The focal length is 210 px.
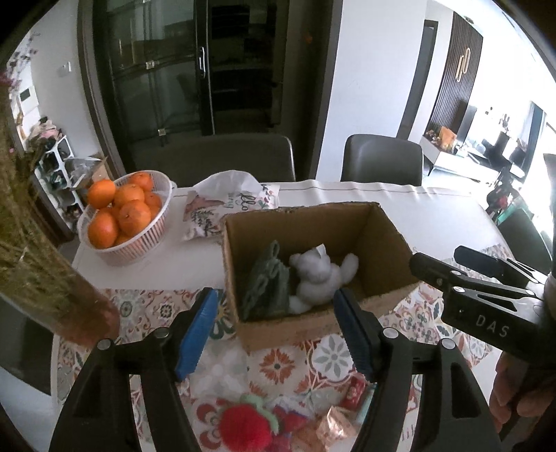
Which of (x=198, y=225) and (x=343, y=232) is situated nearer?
(x=343, y=232)

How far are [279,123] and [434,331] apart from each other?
154.2cm

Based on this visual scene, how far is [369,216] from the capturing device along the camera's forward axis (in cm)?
31.8

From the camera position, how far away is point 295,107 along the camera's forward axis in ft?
4.320

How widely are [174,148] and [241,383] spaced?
1.798ft

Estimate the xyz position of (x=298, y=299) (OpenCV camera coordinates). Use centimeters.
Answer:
(3.5, 9.6, 31.6)

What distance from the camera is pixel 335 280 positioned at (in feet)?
1.035

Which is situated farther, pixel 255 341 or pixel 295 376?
pixel 295 376

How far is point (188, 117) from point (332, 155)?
1.035 meters

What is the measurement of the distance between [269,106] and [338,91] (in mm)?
516

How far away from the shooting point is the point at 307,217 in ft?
0.961

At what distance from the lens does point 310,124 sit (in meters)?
1.343

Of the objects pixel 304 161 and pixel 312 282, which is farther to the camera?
pixel 304 161

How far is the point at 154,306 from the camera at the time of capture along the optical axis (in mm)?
329

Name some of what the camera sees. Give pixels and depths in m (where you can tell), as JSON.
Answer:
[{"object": "red plush strawberry", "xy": [247, 428]}, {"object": "printed pillow", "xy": [226, 209]}, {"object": "open cardboard box", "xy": [386, 240], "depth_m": 0.291}, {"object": "white plush bear", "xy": [321, 275], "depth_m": 0.300}]

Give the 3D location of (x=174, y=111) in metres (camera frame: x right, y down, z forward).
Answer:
(-0.658, -0.813, 1.109)

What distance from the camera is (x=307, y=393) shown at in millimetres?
258

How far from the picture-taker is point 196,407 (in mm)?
230
